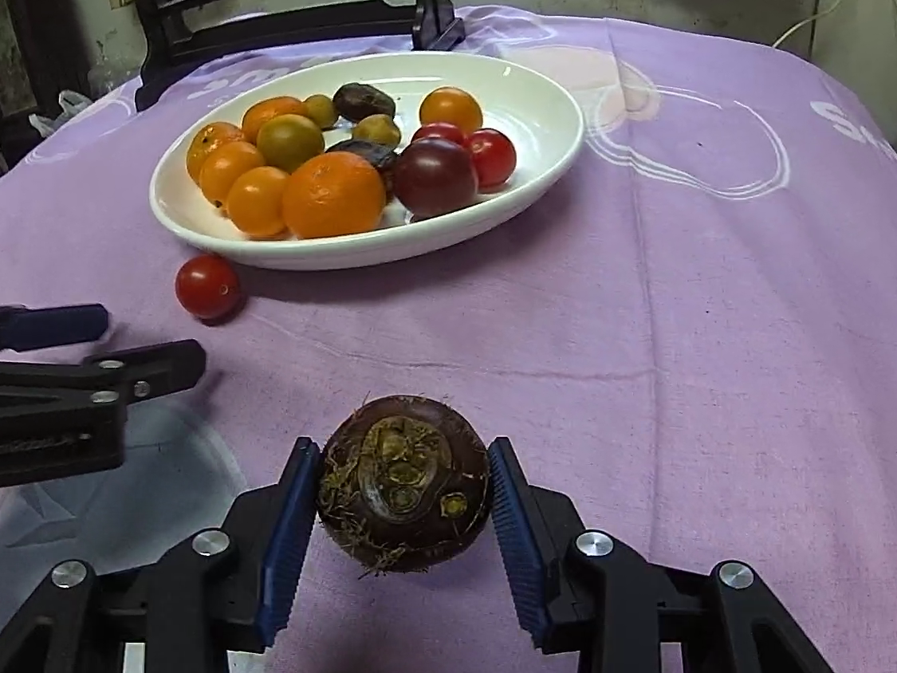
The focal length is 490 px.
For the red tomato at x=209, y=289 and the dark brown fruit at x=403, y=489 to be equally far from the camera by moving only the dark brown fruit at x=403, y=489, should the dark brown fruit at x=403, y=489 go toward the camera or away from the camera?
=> Away from the camera
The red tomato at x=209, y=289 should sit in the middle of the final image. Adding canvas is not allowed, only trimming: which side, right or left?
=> Right
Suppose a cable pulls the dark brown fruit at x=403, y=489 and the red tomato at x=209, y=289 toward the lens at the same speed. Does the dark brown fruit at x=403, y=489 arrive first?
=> Yes
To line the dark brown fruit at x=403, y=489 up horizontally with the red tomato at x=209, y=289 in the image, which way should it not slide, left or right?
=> Right
